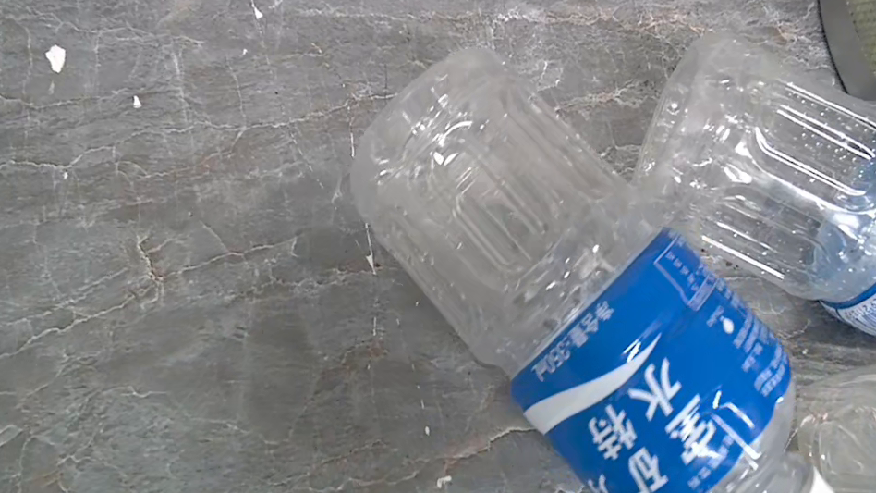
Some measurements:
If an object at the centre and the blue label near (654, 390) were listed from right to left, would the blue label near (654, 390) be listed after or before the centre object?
before
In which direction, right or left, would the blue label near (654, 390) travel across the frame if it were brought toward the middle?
left
